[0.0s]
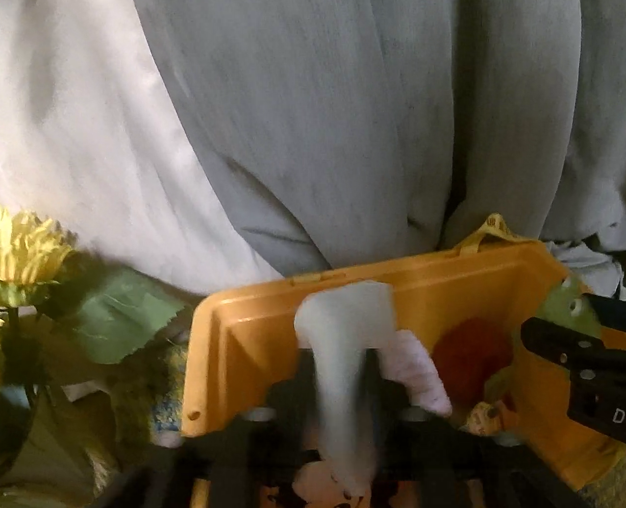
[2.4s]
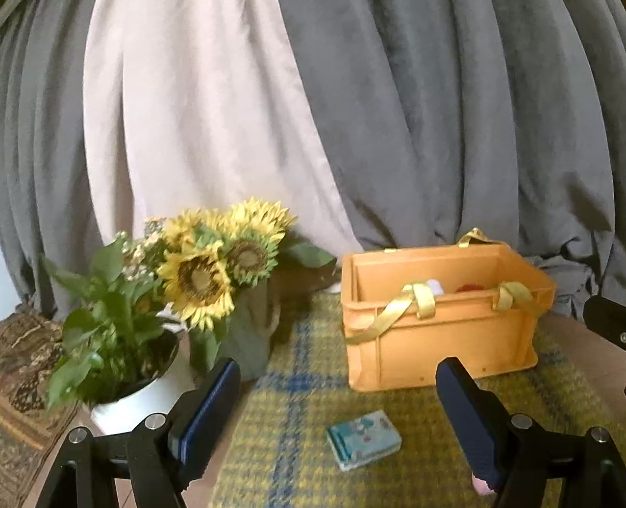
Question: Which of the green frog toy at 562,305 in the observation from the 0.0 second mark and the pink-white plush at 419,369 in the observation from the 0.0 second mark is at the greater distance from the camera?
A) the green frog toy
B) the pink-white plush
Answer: B) the pink-white plush

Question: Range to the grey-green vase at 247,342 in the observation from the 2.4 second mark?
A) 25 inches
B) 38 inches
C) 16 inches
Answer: C) 16 inches

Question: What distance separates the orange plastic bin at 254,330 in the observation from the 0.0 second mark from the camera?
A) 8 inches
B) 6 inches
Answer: A) 8 inches

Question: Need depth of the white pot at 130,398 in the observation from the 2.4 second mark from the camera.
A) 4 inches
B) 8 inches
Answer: B) 8 inches

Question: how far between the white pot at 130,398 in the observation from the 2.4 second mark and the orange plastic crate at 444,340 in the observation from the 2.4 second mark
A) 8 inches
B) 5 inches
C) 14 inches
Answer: C) 14 inches

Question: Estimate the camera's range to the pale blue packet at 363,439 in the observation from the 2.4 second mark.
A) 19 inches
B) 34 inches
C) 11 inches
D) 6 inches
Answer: C) 11 inches

